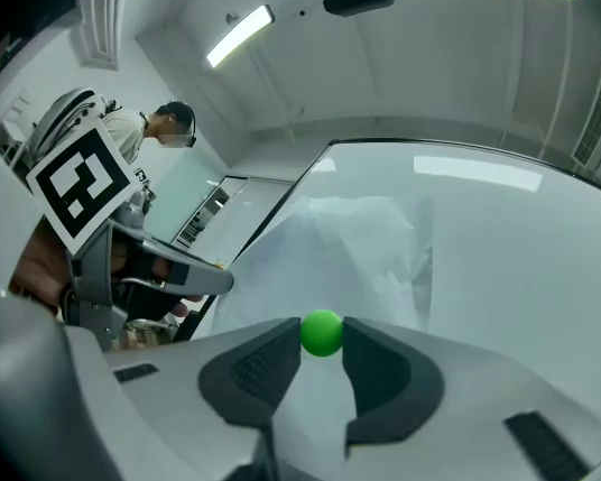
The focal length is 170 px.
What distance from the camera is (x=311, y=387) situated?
164 millimetres

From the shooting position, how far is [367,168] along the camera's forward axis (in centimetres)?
32.9

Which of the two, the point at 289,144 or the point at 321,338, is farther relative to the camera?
the point at 289,144

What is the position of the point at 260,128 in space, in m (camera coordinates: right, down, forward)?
(-0.843, -2.226, 3.008)

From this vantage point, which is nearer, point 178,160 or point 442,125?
point 442,125

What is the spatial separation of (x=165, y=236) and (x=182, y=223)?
1.236 ft

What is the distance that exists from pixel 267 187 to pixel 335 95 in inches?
59.36

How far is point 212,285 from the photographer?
155 millimetres

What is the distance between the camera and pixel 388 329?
0.267 feet

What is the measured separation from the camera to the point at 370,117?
169.9cm

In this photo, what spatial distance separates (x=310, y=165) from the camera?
1.426 feet

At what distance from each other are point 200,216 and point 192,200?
0.345 metres

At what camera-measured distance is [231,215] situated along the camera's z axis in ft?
7.462

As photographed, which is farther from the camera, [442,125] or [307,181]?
[442,125]

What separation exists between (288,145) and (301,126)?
1.278 ft

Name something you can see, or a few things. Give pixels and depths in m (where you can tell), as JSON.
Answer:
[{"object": "sheet", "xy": [344, 253]}, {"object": "small green ball magnet", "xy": [322, 333], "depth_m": 0.108}]

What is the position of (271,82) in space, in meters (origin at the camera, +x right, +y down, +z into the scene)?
(-0.488, -2.313, 1.943)

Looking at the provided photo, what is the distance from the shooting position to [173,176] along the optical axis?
252.3 cm
